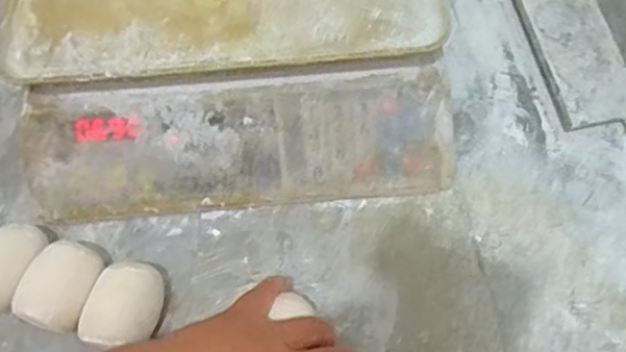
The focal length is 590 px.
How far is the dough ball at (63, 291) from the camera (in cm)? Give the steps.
Edges: (78, 242), (37, 326)
Physical span ~ 6.9 cm
Span in pixels = sqrt((78 - 37)**2 + (326 - 242)**2) = 93 px
Depth = focal length * physical span / span in pixels = 590 * 6.9 / 93 = 43.8 cm
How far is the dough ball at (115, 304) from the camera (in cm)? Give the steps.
Edges: (81, 309), (163, 308)
Physical span ~ 6.0 cm
Span in pixels = sqrt((163 - 81)**2 + (309 - 308)**2) = 82 px
Depth = focal length * physical span / span in pixels = 590 * 6.0 / 82 = 43.2 cm
